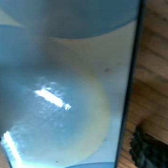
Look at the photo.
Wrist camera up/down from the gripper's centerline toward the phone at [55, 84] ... up
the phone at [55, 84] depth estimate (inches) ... 3
